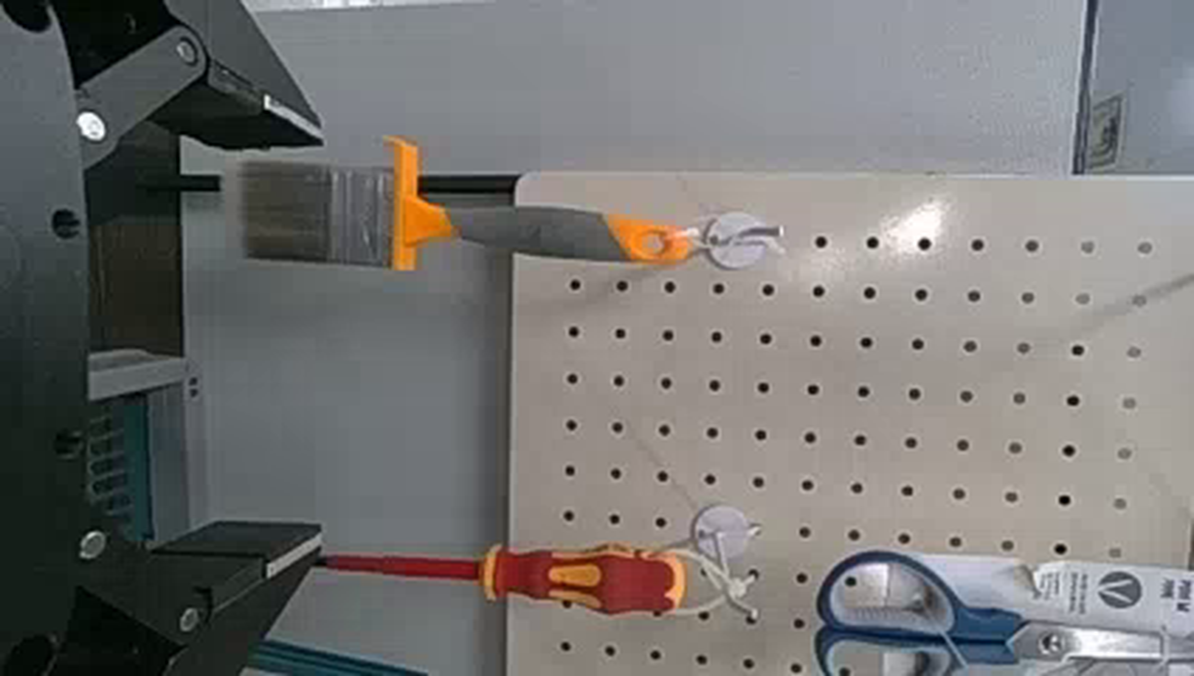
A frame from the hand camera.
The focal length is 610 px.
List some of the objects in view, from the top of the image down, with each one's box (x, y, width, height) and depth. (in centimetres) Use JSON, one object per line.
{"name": "white pegboard", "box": [507, 175, 687, 501], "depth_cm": 35.4}
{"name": "white hook", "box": [665, 504, 95, 116], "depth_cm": 37.0}
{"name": "red yellow screwdriver", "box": [318, 544, 369, 70], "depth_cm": 29.0}
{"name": "blue handled scissors", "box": [817, 552, 377, 124], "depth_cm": 33.5}

